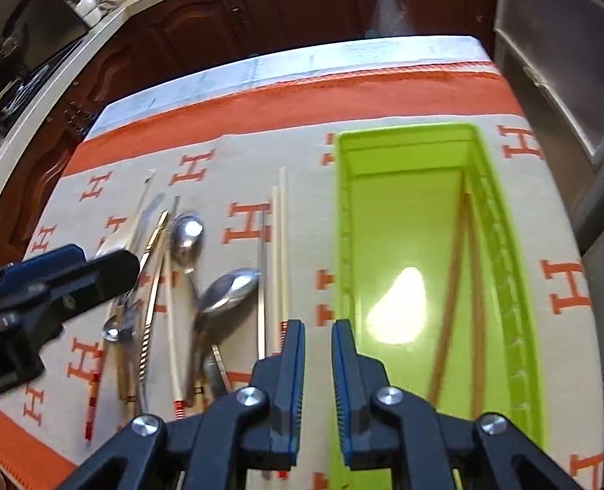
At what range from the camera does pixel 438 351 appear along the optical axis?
0.202 m

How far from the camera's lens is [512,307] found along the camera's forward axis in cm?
18.0

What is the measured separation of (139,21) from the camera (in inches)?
30.58

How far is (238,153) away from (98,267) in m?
0.254

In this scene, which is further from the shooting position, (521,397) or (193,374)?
(193,374)

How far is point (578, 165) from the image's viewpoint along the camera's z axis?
52.1cm

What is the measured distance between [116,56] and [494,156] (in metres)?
0.951

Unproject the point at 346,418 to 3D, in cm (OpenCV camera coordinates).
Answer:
(1.1, 4.3, 7.6)

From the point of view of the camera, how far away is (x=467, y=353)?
0.640ft

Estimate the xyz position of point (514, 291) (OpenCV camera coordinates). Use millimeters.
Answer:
(131, 29, 180)

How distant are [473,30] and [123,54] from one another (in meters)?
1.048

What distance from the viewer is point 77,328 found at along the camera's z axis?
11.56 inches

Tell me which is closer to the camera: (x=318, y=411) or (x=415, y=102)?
(x=318, y=411)

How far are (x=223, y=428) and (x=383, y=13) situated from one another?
100.5 cm

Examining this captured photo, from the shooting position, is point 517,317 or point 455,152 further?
point 455,152

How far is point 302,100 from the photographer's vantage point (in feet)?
1.209

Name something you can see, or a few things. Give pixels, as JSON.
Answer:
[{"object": "lime-green tray", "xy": [349, 248]}]

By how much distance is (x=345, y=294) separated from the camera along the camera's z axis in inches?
8.25
